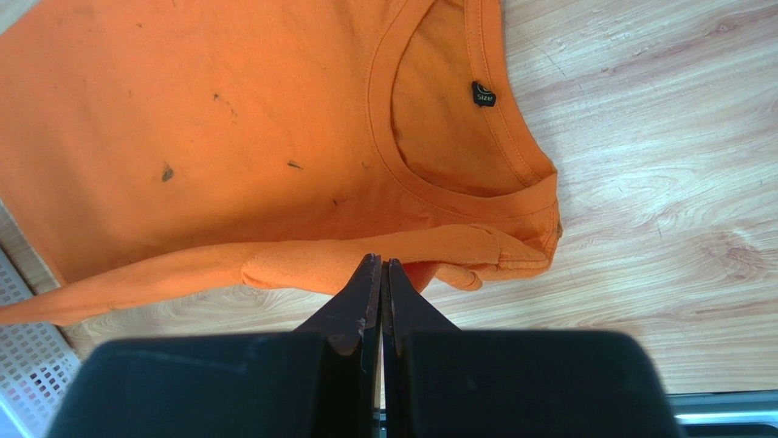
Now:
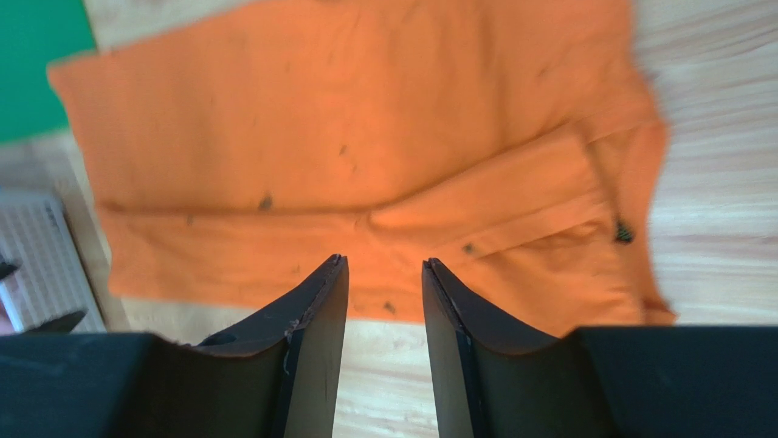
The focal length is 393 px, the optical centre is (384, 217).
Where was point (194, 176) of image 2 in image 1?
[97, 167]
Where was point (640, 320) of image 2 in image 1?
[532, 184]
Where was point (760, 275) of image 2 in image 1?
[624, 103]
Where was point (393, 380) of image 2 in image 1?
hidden
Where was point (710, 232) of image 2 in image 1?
[568, 72]
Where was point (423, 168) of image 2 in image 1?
[291, 91]
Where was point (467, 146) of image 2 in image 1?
[323, 54]
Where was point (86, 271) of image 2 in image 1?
[36, 295]
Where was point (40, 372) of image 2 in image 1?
on the gripper
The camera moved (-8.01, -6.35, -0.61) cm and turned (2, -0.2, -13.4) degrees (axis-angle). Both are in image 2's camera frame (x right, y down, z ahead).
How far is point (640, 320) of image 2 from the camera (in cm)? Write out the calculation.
Same point in image 1: (532, 184)
Lens distortion: small
Without the rotation = (532, 184) rotated by (-2, 0.2, 13.4) degrees = (535, 233)
Parallax in x = 535 - 640 = -105 px
Pixels from centre = 535 - 384 = 151 px
Depth = (focal length × move right - pixels from centre × move ahead) / parallax = (393 × (-8.01) - 151 × (-0.61)) / (-105) = (-3147.93 - (-92.11)) / (-105) = -3055.82 / (-105) = 29.1 cm
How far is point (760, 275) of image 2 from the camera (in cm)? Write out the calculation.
Same point in image 1: (624, 103)
Lens distortion: small
Without the rotation = (624, 103) rotated by (-2, 0.2, 13.4) degrees = (642, 176)
Parallax in x = 642 - 760 = -118 px
Pixels from centre = 642 - 384 = 258 px
Depth = (focal length × move right - pixels from centre × move ahead) / parallax = (393 × (-8.01) - 258 × (-0.61)) / (-118) = (-3147.93 - (-157.38)) / (-118) = -2990.55 / (-118) = 25.3 cm
